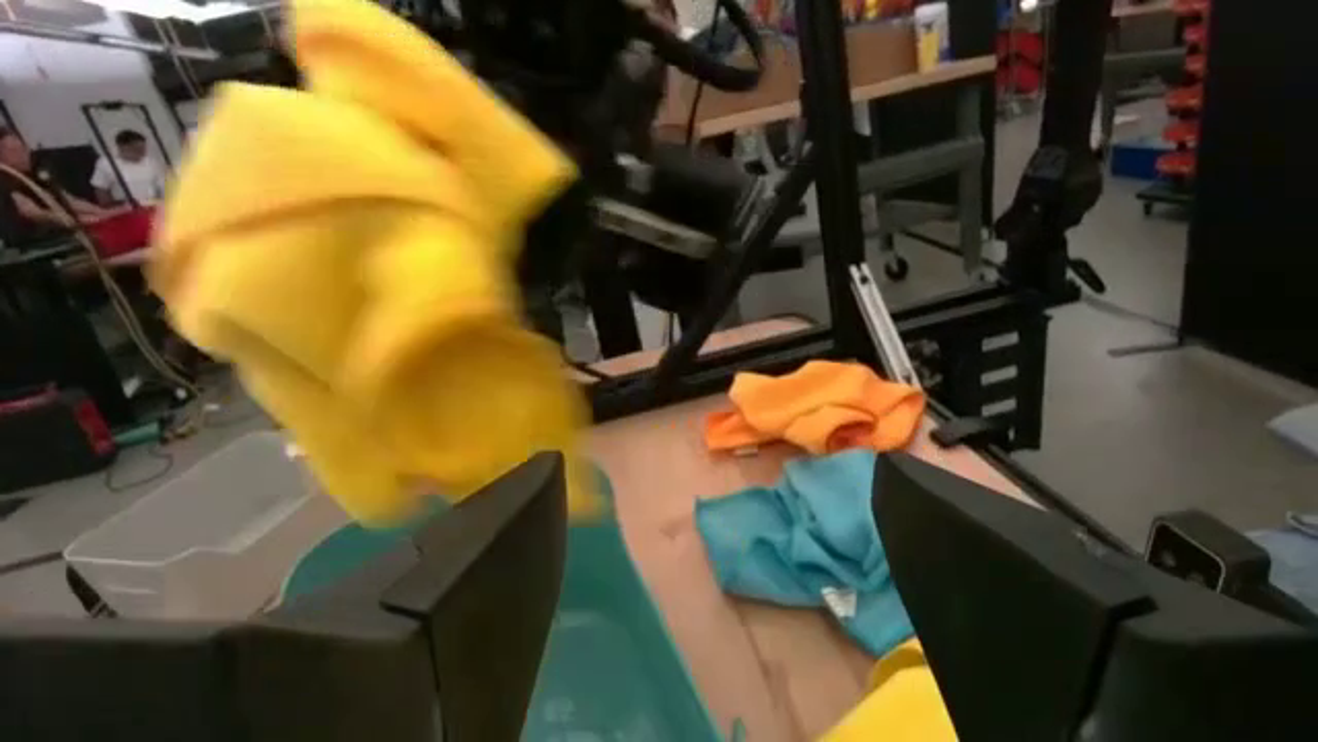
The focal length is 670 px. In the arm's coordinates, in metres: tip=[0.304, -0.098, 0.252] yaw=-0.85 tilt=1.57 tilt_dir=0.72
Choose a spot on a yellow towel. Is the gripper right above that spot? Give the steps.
Yellow towel: at (367, 182)
Spot straight below the gripper: below the picture
Offset right in the picture ≈ -0.072 m
Offset up in the picture ≈ 0.067 m
Picture right, in the arm's axes = (cos(yaw), sin(yaw)) = (cos(-0.85), sin(-0.85)) = (0.660, -0.751)
Picture up, in the arm's axes = (-sin(yaw), cos(yaw)) = (0.751, 0.660)
Move = offset right * picture right + offset up * picture up = -0.072 * (0.660, -0.751) + 0.067 * (0.751, 0.660) = (0.003, 0.098) m
Target = tip + move = (0.304, -0.098) + (0.003, 0.098) = (0.307, 0.000) m
Distance to move = sqrt(0.003^2 + 0.098^2) = 0.098 m
Lined up (within 0.02 m)? 0.098 >= 0.02, so no
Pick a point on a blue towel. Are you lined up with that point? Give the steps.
Blue towel: at (789, 532)
Spot straight below the gripper: below the picture
Offset right in the picture ≈ 0.035 m
Offset up in the picture ≈ 0.313 m
Picture right, in the arm's axes = (cos(yaw), sin(yaw)) = (cos(-0.85), sin(-0.85)) = (0.660, -0.751)
Picture up, in the arm's axes = (-sin(yaw), cos(yaw)) = (0.751, 0.660)
Move = offset right * picture right + offset up * picture up = 0.035 * (0.660, -0.751) + 0.313 * (0.751, 0.660) = (0.258, 0.180) m
Target = tip + move = (0.304, -0.098) + (0.258, 0.180) = (0.562, 0.082) m
Distance to move = sqrt(0.258^2 + 0.180^2) = 0.315 m
Lined up (within 0.02 m)? 0.315 >= 0.02, so no
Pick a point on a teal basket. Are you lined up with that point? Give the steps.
Teal basket: at (614, 689)
Spot straight below the gripper: below the picture
Offset right in the picture ≈ -0.091 m
Offset up in the picture ≈ 0.219 m
Picture right, in the arm's axes = (cos(yaw), sin(yaw)) = (cos(-0.85), sin(-0.85)) = (0.660, -0.751)
Picture up, in the arm's axes = (-sin(yaw), cos(yaw)) = (0.751, 0.660)
Move = offset right * picture right + offset up * picture up = -0.091 * (0.660, -0.751) + 0.219 * (0.751, 0.660) = (0.104, 0.213) m
Target = tip + move = (0.304, -0.098) + (0.104, 0.213) = (0.408, 0.115) m
Distance to move = sqrt(0.104^2 + 0.213^2) = 0.237 m
Lined up (within 0.02 m)? 0.237 >= 0.02, so no
